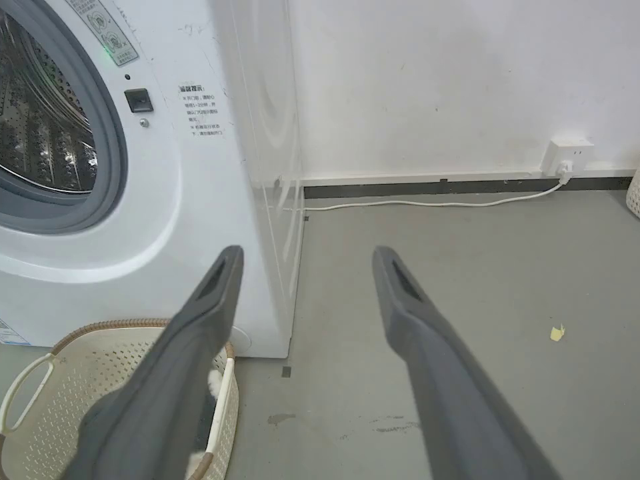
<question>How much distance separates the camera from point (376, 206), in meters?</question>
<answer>Roughly 0.948 meters from the viewpoint.</answer>
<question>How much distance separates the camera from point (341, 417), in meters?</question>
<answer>Roughly 0.537 meters from the viewpoint.</answer>
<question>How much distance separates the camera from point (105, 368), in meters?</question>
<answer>Roughly 0.539 meters from the viewpoint.</answer>
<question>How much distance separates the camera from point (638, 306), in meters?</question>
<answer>Roughly 0.665 meters from the viewpoint.</answer>
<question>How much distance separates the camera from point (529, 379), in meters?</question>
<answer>Roughly 0.572 meters from the viewpoint.</answer>
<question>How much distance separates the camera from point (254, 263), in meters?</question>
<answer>Roughly 0.418 meters from the viewpoint.</answer>
